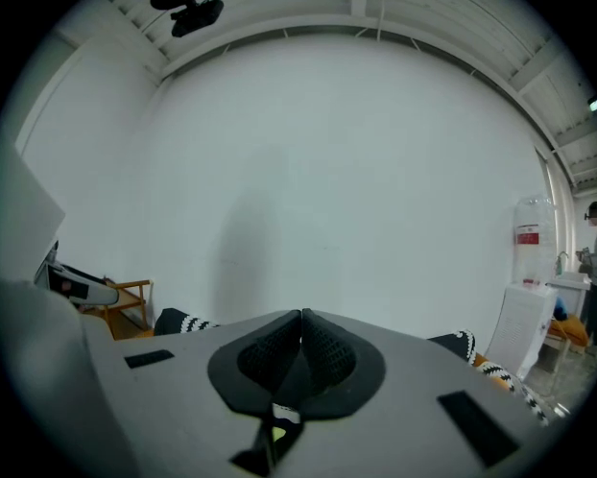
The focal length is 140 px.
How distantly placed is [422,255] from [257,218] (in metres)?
0.628

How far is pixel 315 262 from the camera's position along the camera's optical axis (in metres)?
0.494

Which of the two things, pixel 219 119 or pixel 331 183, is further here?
pixel 219 119

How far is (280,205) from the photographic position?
0.519m

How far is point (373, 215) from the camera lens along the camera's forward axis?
464 mm

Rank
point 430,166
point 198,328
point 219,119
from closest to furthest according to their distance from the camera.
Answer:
point 430,166 < point 198,328 < point 219,119

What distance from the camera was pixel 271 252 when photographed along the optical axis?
0.521 meters

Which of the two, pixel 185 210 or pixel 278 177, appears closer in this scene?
pixel 278 177

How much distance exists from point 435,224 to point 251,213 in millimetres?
701

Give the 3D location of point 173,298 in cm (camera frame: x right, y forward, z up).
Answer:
(-66.3, 60.0, -31.6)

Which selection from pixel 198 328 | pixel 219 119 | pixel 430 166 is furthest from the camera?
pixel 219 119

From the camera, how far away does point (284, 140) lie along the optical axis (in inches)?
20.65

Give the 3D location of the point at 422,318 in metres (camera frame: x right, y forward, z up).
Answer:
(0.480, 0.415, -0.309)

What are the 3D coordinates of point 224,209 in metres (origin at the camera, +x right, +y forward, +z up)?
(-0.309, 0.561, 0.121)

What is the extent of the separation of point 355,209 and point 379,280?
26.1 cm

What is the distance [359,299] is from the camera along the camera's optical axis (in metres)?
0.464

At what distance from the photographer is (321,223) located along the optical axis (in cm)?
49.4

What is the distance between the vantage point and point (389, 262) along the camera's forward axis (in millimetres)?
451

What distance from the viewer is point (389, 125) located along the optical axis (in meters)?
0.452

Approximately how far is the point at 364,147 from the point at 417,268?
1.618ft

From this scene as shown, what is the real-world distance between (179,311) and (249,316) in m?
0.416

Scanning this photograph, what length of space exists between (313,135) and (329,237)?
1.343ft
